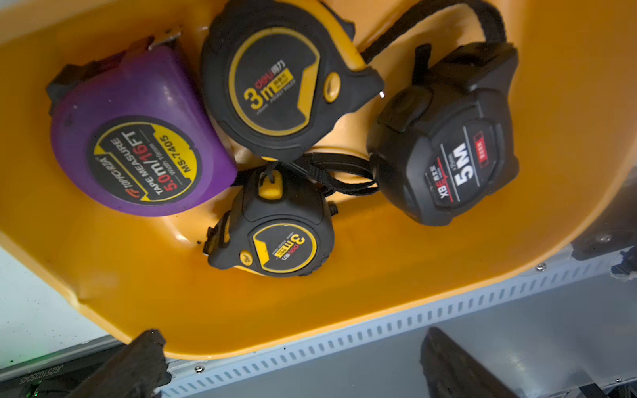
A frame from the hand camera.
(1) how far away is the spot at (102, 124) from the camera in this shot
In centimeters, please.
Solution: 9.4 centimeters
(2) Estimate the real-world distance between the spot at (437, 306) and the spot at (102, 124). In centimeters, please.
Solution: 31.5 centimeters
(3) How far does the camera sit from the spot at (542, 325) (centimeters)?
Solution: 36.6 centimeters
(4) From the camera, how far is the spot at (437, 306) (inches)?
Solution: 11.6 inches
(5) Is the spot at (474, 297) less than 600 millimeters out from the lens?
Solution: Yes
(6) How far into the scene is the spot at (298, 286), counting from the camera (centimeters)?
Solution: 16.9 centimeters
